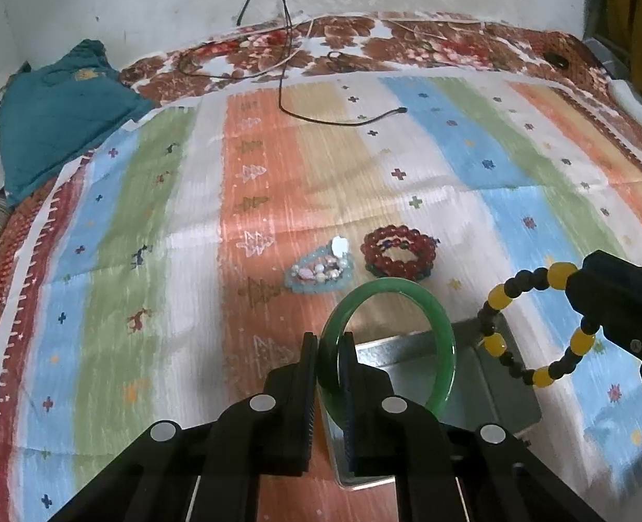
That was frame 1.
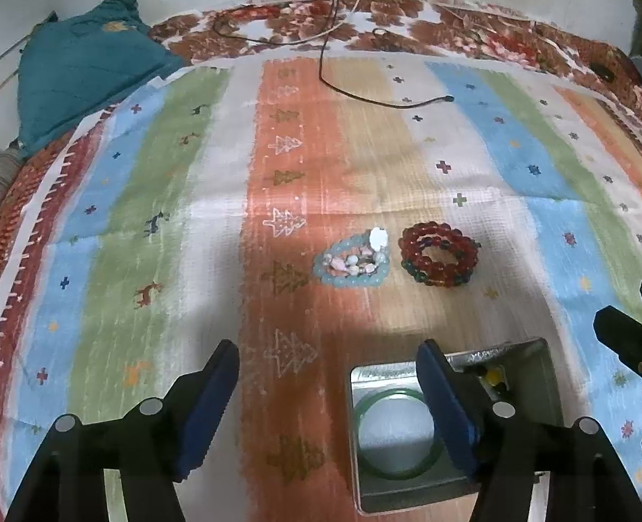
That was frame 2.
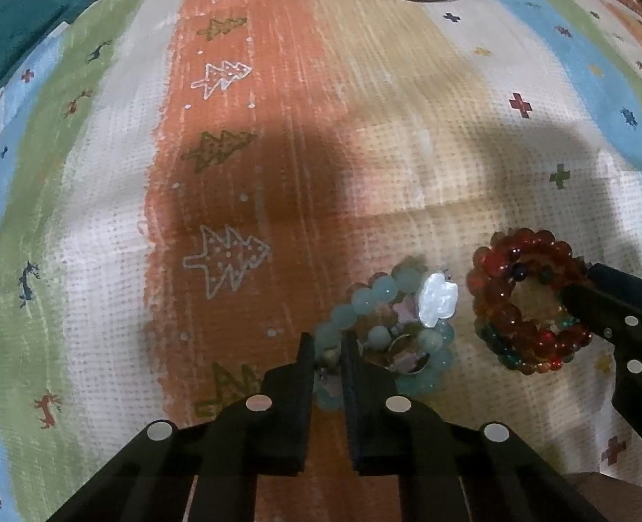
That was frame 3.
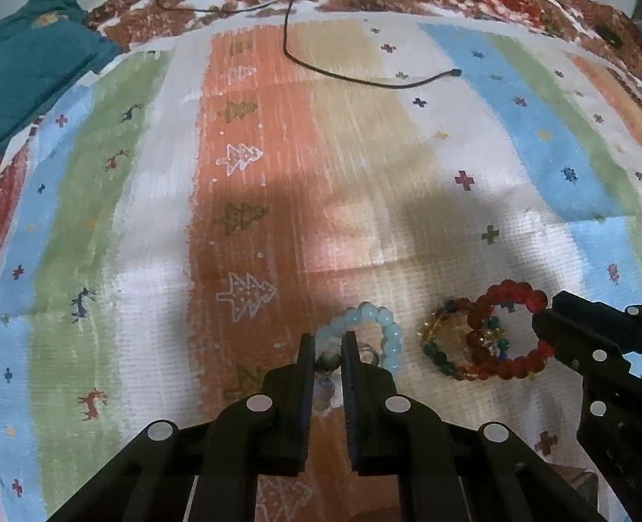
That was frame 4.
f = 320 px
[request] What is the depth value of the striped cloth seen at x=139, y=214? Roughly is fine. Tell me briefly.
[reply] 24 centimetres from the camera.
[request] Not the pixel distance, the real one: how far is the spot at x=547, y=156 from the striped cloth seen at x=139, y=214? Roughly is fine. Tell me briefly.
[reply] Just about 41 centimetres.
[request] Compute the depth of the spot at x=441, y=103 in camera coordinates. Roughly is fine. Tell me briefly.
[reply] 30 centimetres or so.
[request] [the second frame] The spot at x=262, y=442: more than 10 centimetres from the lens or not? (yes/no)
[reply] yes
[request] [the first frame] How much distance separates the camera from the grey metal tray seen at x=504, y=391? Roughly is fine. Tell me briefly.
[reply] Around 20 centimetres.
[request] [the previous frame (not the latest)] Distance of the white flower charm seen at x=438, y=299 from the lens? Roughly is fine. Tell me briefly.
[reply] 12 centimetres from the camera.
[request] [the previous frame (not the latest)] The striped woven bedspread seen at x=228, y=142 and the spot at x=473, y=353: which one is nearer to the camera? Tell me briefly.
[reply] The closer one is the spot at x=473, y=353.
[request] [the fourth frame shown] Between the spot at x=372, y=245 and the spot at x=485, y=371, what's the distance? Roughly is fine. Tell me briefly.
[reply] That's roughly 12 centimetres.
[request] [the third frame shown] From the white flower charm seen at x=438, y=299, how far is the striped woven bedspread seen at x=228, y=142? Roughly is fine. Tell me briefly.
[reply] Best guess: 13 centimetres.
